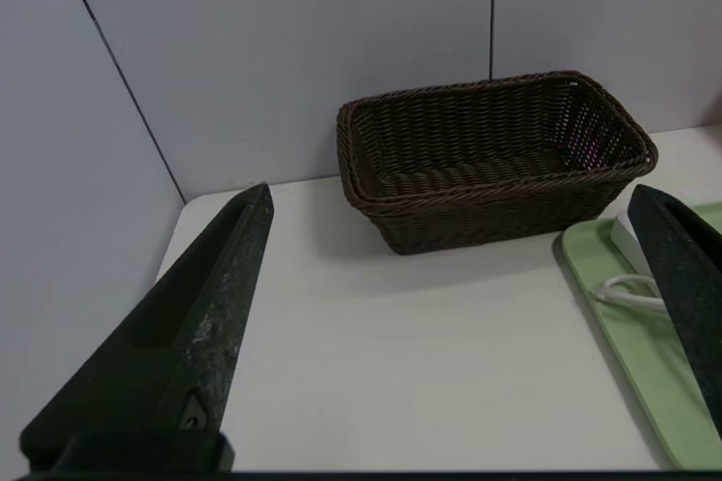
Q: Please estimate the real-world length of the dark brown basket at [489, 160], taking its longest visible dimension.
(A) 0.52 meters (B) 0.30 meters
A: B
